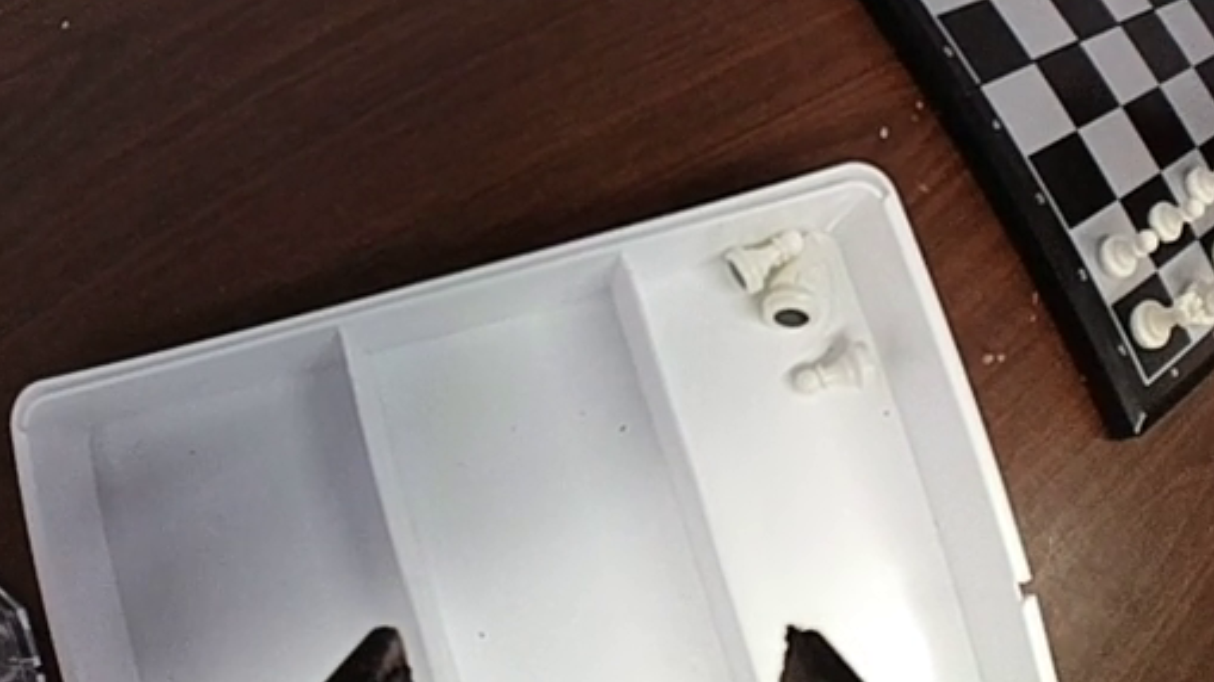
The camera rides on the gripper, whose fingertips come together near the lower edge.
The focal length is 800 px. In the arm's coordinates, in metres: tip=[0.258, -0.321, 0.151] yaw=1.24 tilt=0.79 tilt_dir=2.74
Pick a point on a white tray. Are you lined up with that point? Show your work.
White tray: at (549, 463)
Where the gripper would land if lowered straight down: (562, 601)
Offset right in the picture ≈ -0.004 m
Offset up in the picture ≈ 0.041 m
Picture right, in the arm's axes = (cos(yaw), sin(yaw)) = (cos(1.24), sin(1.24)) = (0.325, 0.946)
Picture up, in the arm's axes = (-sin(yaw), cos(yaw)) = (-0.946, 0.325)
Move = offset right * picture right + offset up * picture up = -0.004 * (0.325, 0.946) + 0.041 * (-0.946, 0.325) = (-0.040, 0.010) m
New position = tip + move = (0.258, -0.321) + (-0.040, 0.010) = (0.218, -0.311) m
Distance to move = sqrt((-0.040)^2 + 0.010^2) = 0.041 m
Lined up (within 0.02 m)? 0.041 >= 0.02, so no
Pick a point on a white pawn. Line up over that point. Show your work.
White pawn: at (1122, 253)
Where the gripper would land if lowered straight down: (562, 601)
Offset right in the picture ≈ 0.199 m
Offset up in the picture ≈ 0.106 m
Picture right, in the arm's axes = (cos(yaw), sin(yaw)) = (cos(1.24), sin(1.24)) = (0.325, 0.946)
Picture up, in the arm's axes = (-sin(yaw), cos(yaw)) = (-0.946, 0.325)
Move = offset right * picture right + offset up * picture up = 0.199 * (0.325, 0.946) + 0.106 * (-0.946, 0.325) = (-0.036, 0.223) m
New position = tip + move = (0.258, -0.321) + (-0.036, 0.223) = (0.222, -0.098) m
Distance to move = sqrt((-0.036)^2 + 0.223^2) = 0.226 m
Lined up before the move (within 0.02 m)? 0.226 >= 0.02, so no
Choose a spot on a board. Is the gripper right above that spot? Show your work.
Board: at (1095, 29)
Where the gripper would land if lowered straight down: (562, 601)
Offset right in the picture ≈ 0.222 m
Offset up in the picture ≈ 0.210 m
Picture right, in the arm's axes = (cos(yaw), sin(yaw)) = (cos(1.24), sin(1.24)) = (0.325, 0.946)
Picture up, in the arm's axes = (-sin(yaw), cos(yaw)) = (-0.946, 0.325)
Move = offset right * picture right + offset up * picture up = 0.222 * (0.325, 0.946) + 0.210 * (-0.946, 0.325) = (-0.127, 0.278) m
New position = tip + move = (0.258, -0.321) + (-0.127, 0.278) = (0.131, -0.043) m
Distance to move = sqrt((-0.127)^2 + 0.278^2) = 0.306 m
Lined up (within 0.02 m)? 0.306 >= 0.02, so no
